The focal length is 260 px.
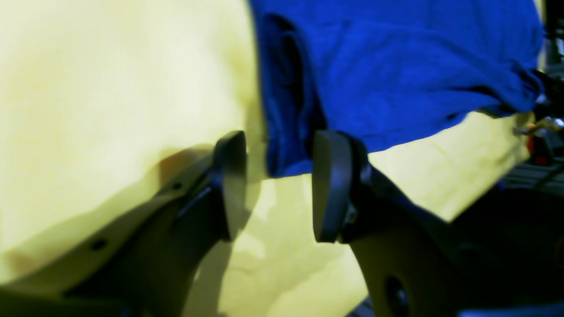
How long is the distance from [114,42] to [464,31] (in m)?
0.320

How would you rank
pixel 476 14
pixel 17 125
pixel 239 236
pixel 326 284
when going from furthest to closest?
1. pixel 476 14
2. pixel 326 284
3. pixel 239 236
4. pixel 17 125

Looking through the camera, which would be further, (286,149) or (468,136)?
(468,136)

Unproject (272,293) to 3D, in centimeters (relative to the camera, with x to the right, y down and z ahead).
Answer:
(-0.6, 8.7, 16.5)

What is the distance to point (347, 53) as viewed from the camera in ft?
0.521

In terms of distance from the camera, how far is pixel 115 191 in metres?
0.109

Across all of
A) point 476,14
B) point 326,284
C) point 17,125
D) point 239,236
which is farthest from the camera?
point 476,14

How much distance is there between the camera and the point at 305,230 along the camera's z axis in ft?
0.572

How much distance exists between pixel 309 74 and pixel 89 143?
4.28 inches

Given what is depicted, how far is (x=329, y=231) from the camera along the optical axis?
9.2 cm

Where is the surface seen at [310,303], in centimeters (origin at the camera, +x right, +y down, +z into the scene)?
(2.1, 10.6, 18.7)

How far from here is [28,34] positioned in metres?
0.089

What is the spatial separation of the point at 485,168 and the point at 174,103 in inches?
17.21

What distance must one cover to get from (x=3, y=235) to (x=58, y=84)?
0.057 meters

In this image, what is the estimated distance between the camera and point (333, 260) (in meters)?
0.195

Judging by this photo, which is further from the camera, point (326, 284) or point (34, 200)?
point (326, 284)

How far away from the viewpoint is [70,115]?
9.8cm

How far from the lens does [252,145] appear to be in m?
0.142

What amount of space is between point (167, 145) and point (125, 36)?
46 mm

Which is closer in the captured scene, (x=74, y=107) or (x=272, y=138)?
(x=74, y=107)

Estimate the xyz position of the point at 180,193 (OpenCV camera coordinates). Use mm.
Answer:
(-31, 11, 81)

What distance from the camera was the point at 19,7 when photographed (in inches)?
3.40

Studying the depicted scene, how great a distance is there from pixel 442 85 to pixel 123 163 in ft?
0.856
